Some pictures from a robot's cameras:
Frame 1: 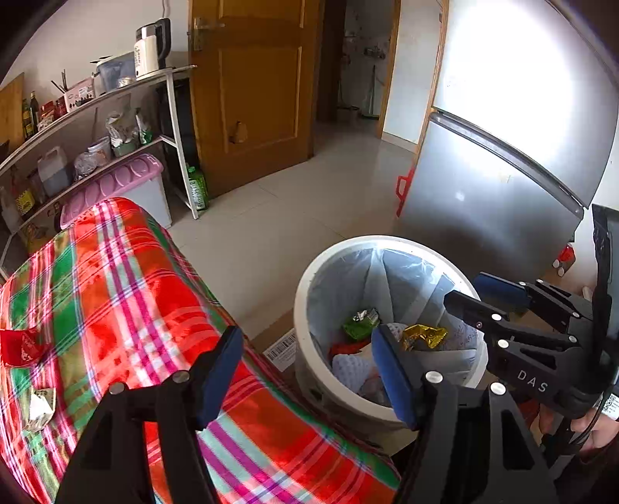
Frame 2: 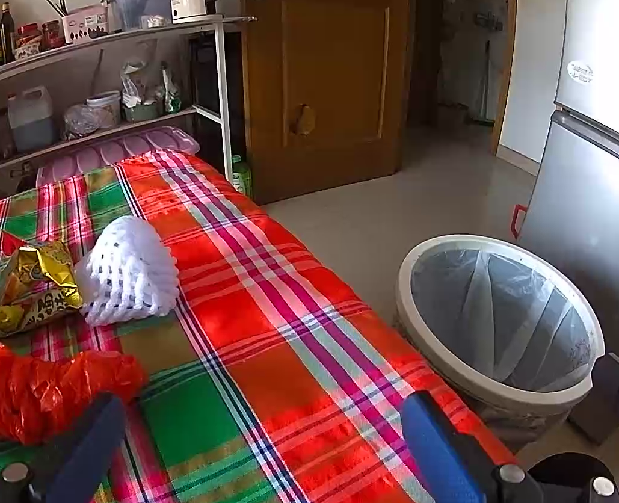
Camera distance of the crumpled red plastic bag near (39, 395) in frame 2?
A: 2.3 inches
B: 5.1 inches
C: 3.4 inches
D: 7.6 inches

B: 5.1 inches

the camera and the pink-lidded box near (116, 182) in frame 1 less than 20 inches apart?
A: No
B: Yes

A: No

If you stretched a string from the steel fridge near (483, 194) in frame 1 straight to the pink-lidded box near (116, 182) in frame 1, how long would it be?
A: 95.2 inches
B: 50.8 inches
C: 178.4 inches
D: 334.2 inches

B: 50.8 inches

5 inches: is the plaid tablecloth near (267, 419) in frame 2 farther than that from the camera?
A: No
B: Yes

B: Yes

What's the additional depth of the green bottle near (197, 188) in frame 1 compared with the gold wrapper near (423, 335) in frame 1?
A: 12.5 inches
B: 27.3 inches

B: 27.3 inches

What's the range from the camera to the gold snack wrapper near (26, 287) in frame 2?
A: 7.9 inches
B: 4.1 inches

A: 7.9 inches

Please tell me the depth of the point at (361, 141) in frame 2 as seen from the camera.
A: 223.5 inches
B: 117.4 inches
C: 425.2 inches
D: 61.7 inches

D: 61.7 inches

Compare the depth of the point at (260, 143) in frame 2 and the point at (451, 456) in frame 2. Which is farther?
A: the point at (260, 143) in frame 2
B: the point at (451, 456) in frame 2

A: the point at (260, 143) in frame 2

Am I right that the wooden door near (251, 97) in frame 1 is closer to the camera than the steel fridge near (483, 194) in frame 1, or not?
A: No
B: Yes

A: No

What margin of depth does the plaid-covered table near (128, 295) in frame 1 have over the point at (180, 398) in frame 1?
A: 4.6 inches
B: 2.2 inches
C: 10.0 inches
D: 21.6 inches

A: 4.6 inches

